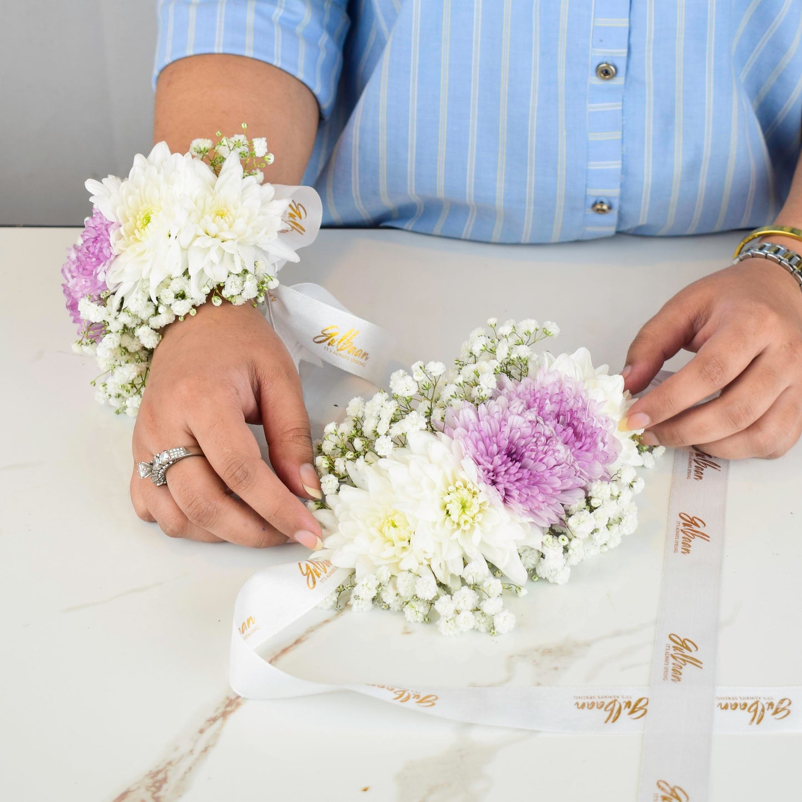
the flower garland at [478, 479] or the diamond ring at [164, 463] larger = the flower garland
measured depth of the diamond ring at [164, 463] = 21.4 in
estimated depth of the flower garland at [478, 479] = 19.7 in
